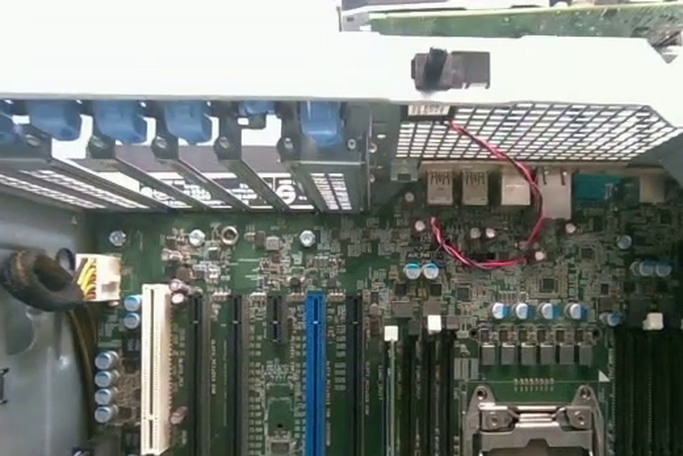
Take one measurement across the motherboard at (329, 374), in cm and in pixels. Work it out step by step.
True size ≈ 27.5 cm
Edges: (106, 390), (616, 354)
Size in the image = sqrt((616 - 106)^2 + (390 - 354)^2) = 511 px
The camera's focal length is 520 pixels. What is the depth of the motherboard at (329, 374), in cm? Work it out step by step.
Depth = focal length * true size / size in the image = 520 * 27.5 / 511 = 28.0 cm
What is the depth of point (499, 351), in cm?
27.9
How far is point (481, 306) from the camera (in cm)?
28.1
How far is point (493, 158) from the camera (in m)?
0.244
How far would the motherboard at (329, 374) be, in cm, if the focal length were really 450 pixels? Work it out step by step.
Depth = focal length * true size / size in the image = 450 * 27.5 / 511 = 24.2 cm
